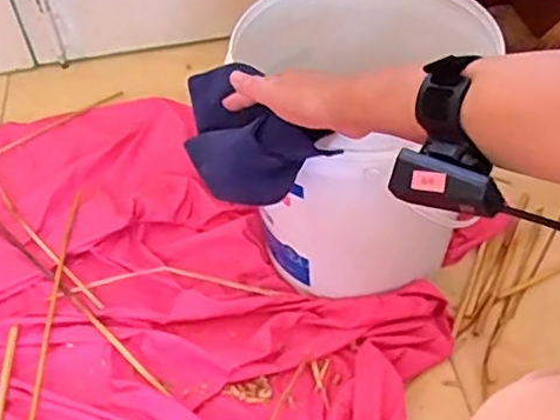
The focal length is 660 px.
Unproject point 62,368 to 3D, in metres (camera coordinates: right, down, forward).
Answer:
(-0.264, 0.193, 0.808)

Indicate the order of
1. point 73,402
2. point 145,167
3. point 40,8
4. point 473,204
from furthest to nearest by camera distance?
point 40,8
point 145,167
point 73,402
point 473,204

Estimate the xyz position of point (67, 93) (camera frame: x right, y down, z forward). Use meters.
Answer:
(-0.390, -0.214, 1.203)

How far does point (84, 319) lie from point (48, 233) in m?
0.16

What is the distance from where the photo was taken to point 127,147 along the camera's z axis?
1.03 metres

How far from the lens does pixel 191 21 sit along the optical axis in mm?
1160

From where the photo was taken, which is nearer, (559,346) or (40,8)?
(559,346)

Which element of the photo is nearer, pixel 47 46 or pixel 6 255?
pixel 6 255

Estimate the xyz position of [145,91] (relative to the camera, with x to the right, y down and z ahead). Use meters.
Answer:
(-0.249, -0.219, 1.213)

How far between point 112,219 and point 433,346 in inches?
18.31

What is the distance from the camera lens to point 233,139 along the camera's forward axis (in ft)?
1.99

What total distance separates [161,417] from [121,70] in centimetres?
67.4

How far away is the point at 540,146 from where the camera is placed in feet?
1.24

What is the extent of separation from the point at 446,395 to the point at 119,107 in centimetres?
67.7

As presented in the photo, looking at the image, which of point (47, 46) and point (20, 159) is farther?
point (47, 46)

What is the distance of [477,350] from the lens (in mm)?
793

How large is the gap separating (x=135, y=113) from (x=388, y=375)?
591 millimetres

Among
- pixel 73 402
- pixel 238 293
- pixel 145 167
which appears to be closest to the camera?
pixel 73 402

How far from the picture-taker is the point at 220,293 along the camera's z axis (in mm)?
856

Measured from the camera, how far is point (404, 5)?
29.81 inches

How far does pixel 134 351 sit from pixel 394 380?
0.31 meters

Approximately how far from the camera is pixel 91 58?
1182 mm

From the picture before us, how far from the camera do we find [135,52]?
118.4 centimetres
